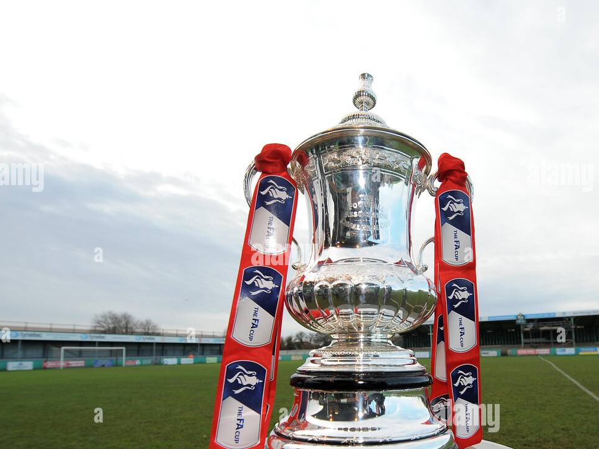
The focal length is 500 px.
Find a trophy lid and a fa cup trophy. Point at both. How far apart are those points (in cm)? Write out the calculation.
Trophy lid: at (363, 133), depth: about 76.0 cm
Fa cup trophy: at (361, 315), depth: about 75.5 cm
Offset across the image: about 27.8 cm
Depth offset = 76.0 - 75.5 = 0.5 cm
Distance = sqrt(offset across the image^2 + depth offset^2) = sqrt(27.8^2 + 0.5^2) = 27.8 cm
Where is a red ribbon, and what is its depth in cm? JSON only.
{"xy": [252, 329], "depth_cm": 77.5}
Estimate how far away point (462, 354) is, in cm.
87.1
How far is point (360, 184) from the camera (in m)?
0.81
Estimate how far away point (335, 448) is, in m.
0.66
